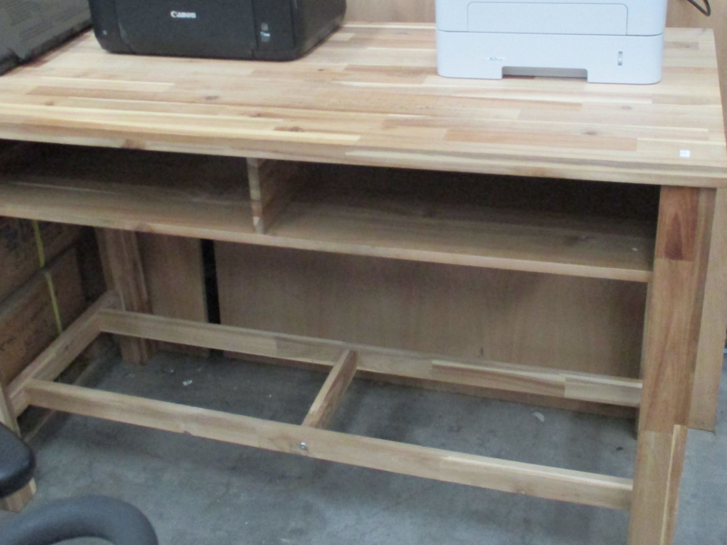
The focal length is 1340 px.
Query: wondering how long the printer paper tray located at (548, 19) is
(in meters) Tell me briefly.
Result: Around 0.25 m, longest side.
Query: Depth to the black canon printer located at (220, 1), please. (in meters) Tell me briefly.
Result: Close to 2.31 m.
